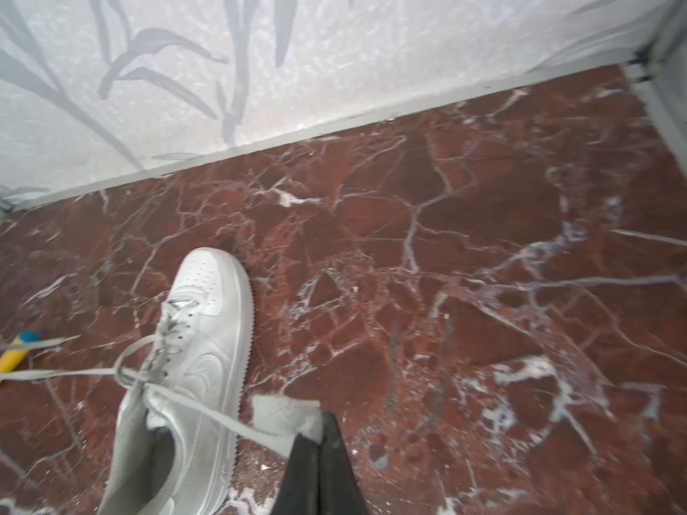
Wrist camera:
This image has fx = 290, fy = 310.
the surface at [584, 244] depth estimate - 32.5cm
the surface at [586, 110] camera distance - 38.1cm
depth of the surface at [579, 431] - 26.9cm
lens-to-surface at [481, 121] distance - 40.5cm
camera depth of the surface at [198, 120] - 46.5cm
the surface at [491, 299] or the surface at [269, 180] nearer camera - the surface at [491, 299]
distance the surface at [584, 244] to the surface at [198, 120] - 54.7cm
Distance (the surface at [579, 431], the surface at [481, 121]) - 33.7cm
